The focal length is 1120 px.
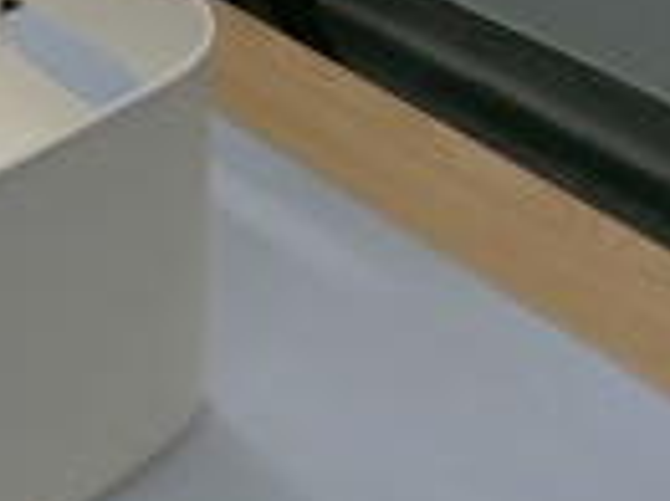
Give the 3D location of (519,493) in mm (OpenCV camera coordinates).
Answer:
(60, 80, 362)

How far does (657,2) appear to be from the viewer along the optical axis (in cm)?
147.6

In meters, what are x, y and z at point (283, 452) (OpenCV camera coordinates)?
(-0.018, 0.069, 0.371)

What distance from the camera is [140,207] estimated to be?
0.939 ft

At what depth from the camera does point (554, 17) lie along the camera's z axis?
1.58 metres

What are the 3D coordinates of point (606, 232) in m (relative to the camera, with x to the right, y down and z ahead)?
(0.119, -0.007, 0.498)

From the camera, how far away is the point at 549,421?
15.25 inches

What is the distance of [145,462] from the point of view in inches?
14.31

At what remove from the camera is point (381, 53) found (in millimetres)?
1709

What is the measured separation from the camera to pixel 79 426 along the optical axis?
0.32 meters

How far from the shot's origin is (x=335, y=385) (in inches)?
15.57

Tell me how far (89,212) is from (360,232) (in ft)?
0.66

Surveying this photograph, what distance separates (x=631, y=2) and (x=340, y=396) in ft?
4.02

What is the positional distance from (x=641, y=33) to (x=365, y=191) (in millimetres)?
1102

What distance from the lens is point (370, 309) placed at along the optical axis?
0.43 meters

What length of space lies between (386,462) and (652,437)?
94mm

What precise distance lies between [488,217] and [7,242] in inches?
11.26
